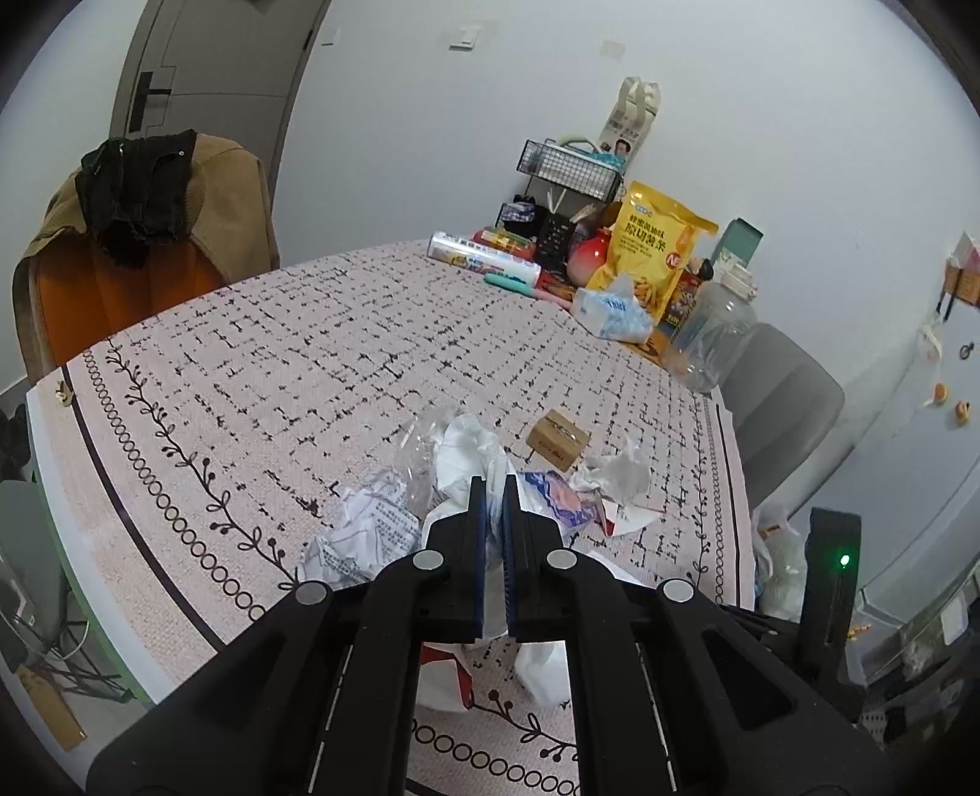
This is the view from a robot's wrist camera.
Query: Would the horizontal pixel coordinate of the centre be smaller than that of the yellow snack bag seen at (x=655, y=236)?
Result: Yes
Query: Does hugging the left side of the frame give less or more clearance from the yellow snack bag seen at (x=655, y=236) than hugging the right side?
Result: More
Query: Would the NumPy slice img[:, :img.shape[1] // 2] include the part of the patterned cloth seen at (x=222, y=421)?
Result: Yes
